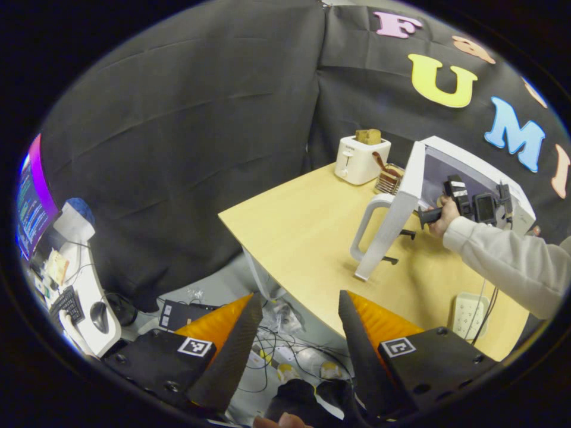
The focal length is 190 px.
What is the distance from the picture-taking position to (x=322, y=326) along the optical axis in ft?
2.917

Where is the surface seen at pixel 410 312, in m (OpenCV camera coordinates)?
(0.266, 0.246, 0.292)

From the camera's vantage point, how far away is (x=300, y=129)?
3.158 ft

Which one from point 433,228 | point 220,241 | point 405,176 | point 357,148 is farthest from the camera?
point 220,241

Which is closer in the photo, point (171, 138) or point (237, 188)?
point (171, 138)

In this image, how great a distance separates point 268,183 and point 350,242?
0.709 metres

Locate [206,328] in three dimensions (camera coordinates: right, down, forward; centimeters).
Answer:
(-4.8, 7.5, 8.5)

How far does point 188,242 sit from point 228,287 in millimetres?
432

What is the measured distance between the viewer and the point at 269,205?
576 millimetres

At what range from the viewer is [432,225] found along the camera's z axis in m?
0.311

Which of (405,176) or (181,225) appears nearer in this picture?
(405,176)

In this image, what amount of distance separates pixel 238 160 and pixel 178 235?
53.2cm

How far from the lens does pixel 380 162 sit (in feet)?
1.762

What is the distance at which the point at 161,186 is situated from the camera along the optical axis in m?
0.694

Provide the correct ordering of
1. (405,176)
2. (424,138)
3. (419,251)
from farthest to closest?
(424,138) → (419,251) → (405,176)

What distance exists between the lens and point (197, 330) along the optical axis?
8.1 centimetres

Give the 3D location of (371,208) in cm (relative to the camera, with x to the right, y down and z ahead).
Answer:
(13.5, -0.9, 27.7)

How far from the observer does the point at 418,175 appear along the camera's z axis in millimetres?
242

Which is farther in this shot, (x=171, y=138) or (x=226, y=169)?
(x=226, y=169)

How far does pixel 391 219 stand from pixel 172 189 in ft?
2.736

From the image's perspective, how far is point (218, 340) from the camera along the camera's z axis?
0.242 feet

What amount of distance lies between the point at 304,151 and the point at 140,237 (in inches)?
41.82

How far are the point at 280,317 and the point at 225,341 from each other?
3.322 feet
